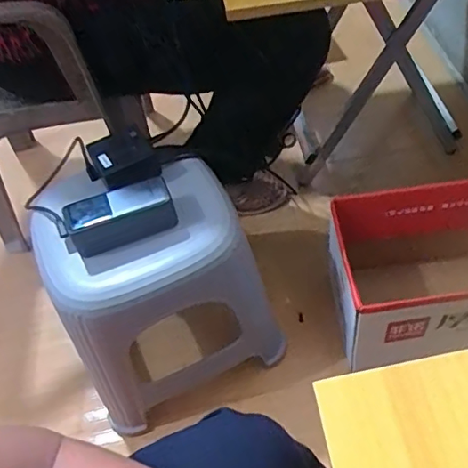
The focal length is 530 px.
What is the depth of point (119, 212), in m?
0.633
